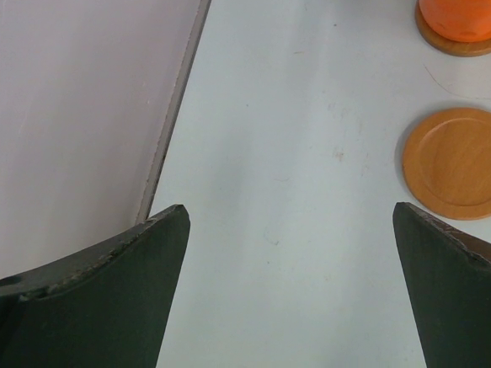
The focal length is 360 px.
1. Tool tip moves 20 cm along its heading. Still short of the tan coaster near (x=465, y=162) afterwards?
No
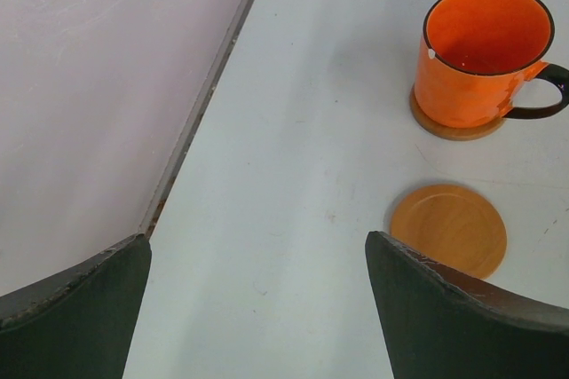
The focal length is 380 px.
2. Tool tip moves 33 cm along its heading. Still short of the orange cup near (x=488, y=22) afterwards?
No
